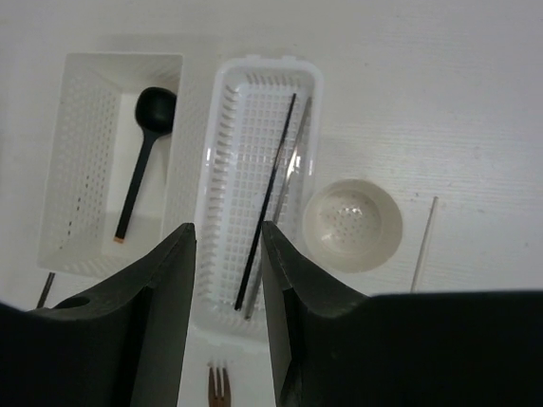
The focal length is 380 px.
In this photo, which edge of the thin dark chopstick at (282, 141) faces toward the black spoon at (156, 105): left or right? left
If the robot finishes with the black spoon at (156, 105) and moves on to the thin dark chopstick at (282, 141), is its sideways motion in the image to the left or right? right
